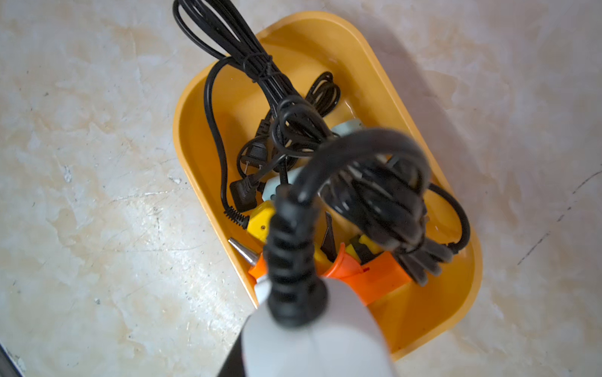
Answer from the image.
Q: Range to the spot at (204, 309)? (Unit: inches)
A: 10.2
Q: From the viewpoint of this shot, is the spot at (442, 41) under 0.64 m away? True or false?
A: true
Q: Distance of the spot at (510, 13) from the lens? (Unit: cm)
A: 26.1
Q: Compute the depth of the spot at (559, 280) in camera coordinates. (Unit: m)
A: 0.249
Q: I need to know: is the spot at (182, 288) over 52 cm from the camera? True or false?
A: false
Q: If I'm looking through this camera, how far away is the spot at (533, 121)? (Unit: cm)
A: 25.6
